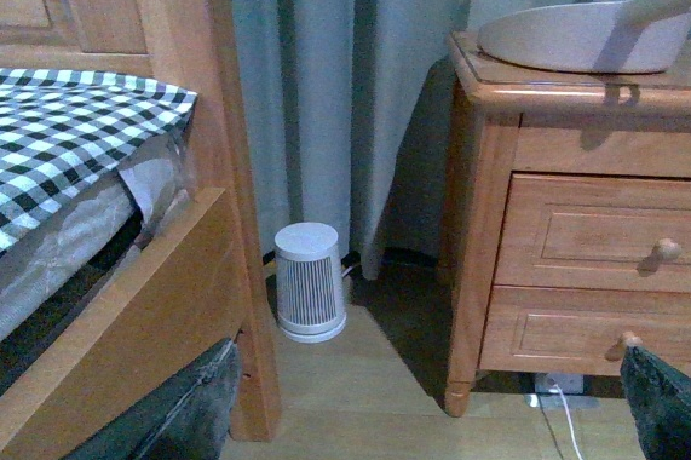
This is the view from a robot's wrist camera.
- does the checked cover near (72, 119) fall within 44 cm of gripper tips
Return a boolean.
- True
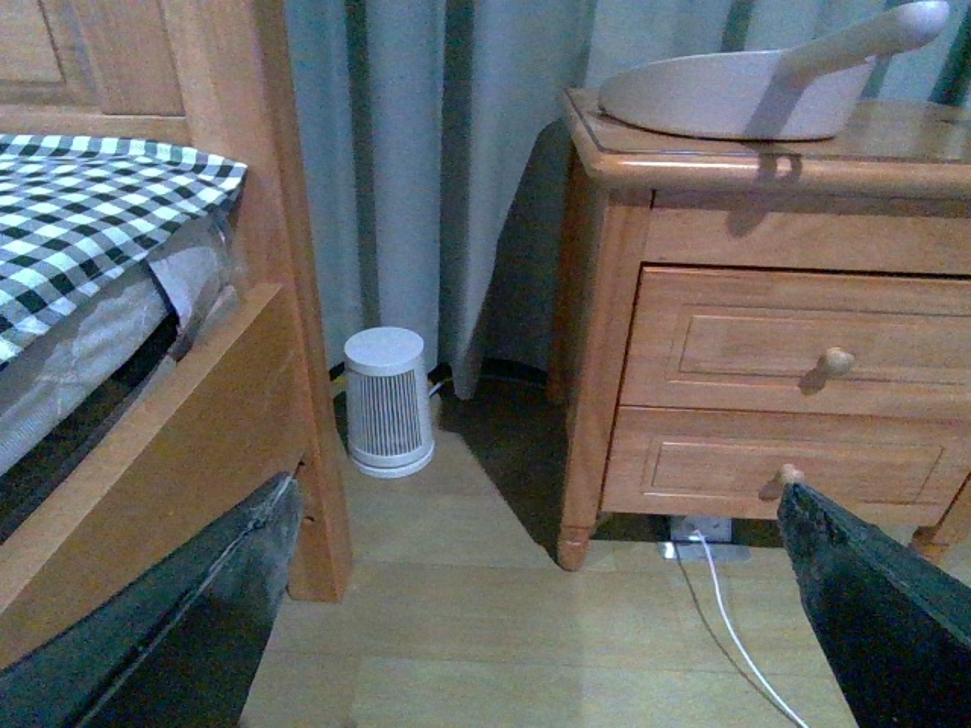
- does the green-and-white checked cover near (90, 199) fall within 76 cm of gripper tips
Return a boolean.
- True
